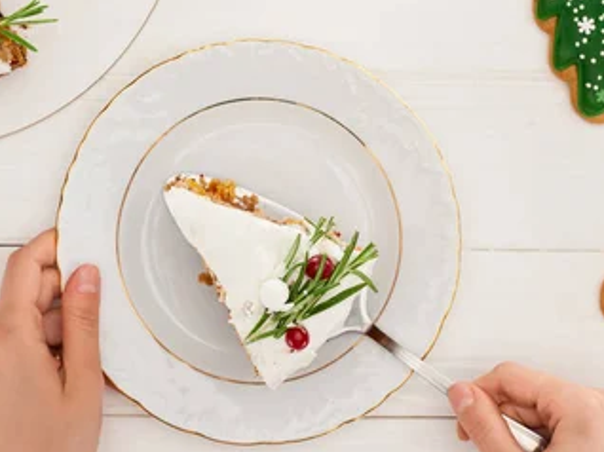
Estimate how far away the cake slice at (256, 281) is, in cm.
71.4
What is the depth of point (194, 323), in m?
0.732
